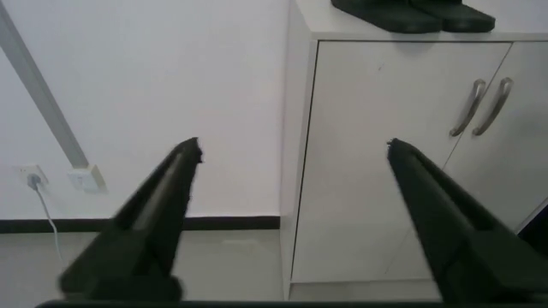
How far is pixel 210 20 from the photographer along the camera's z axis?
49.5 cm

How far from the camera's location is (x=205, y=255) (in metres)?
0.793

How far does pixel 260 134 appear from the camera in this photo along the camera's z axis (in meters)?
0.642

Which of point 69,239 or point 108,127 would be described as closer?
point 108,127

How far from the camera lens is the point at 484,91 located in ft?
1.126

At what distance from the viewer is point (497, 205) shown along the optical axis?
1.601 feet

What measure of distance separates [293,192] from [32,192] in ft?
2.324

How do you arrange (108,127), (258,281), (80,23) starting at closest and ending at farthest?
(80,23) → (108,127) → (258,281)

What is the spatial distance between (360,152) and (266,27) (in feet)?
0.952

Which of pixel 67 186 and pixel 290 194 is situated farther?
pixel 67 186

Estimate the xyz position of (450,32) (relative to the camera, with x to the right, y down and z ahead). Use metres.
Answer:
(0.190, -0.134, 0.294)

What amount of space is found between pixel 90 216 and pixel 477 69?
922mm

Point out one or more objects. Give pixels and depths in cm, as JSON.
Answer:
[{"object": "black slippers", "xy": [414, 13], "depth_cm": 30.2}]

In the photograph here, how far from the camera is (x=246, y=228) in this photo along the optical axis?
0.846 metres

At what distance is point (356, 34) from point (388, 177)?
23.0cm

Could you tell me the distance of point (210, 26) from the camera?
50.0 cm

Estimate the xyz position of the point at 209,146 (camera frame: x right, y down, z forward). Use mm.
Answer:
(-149, -26, 656)

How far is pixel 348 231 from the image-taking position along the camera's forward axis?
1.700 ft
